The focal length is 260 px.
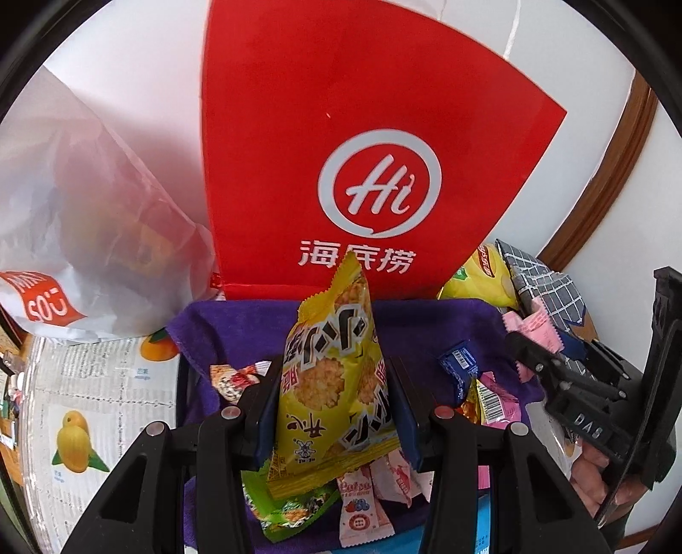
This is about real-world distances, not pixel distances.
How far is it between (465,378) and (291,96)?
27.9 cm

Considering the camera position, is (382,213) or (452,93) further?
(382,213)

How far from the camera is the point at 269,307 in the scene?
224 millimetres

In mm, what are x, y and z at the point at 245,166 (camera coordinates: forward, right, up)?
(130, -52, 74)

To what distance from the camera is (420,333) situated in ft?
0.906

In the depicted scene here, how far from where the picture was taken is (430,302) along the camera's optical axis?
0.271 metres

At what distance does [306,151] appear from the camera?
0.130 m

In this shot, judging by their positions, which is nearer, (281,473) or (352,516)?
(281,473)

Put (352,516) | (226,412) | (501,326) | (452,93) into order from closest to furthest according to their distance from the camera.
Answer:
(226,412) → (452,93) → (352,516) → (501,326)

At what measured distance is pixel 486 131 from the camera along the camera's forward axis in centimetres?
12.1

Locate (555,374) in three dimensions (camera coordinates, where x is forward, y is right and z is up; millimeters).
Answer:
(114, 135, -48)

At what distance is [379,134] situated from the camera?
0.126 metres

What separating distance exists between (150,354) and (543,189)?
0.623m

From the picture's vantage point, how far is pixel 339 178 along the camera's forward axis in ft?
0.486

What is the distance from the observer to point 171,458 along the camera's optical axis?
5.6 centimetres

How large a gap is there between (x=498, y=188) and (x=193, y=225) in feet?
0.869

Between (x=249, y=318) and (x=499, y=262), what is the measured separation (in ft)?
1.189

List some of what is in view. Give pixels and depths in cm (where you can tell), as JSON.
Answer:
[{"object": "white plastic bag", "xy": [85, 238]}, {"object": "red paper bag", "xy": [341, 149], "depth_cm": 13.2}, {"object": "blue packet", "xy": [460, 368], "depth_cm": 24.8}, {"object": "purple cloth", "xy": [238, 328], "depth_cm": 22.2}, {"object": "fruit-print sheet", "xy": [97, 400]}, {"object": "yellow rice-cracker packet", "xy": [332, 375], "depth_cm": 8.4}]
